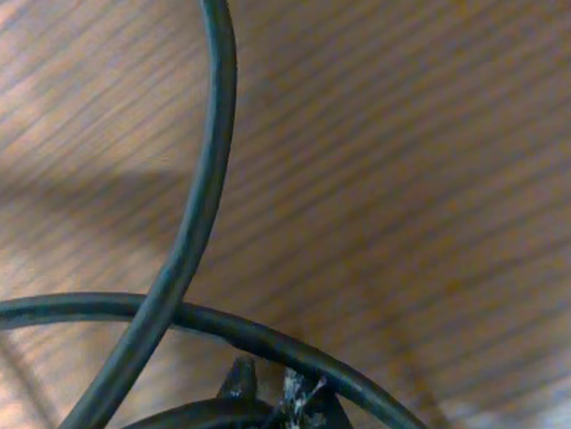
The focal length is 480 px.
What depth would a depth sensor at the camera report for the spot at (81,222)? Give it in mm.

roughly 108 mm

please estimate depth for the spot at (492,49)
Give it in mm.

roughly 88 mm

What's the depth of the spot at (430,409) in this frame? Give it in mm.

roughly 91 mm

